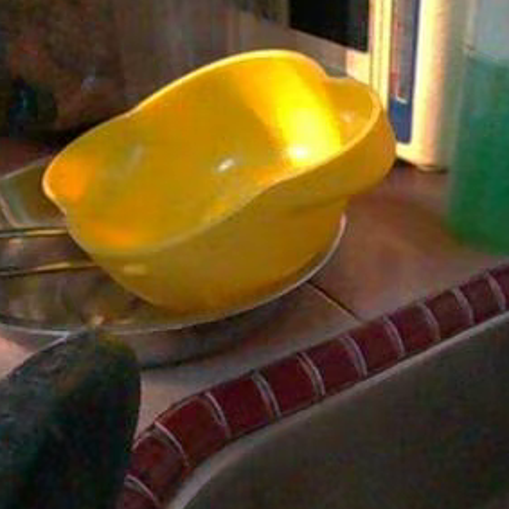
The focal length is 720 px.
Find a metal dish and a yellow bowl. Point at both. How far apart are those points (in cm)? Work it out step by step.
Metal dish: pixel (35, 310), depth ~ 26.8 cm
Yellow bowl: pixel (207, 193), depth ~ 30.5 cm
Gap in the image plane ~ 7.7 cm
Depth gap = 30.5 - 26.8 = 3.7 cm
Straight-line distance = sqrt(gap in the image plane**2 + depth gap**2) = sqrt(7.7**2 + 3.7**2) = 8.5 cm
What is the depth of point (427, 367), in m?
0.29
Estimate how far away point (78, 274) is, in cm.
28.7
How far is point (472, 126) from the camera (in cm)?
31.2
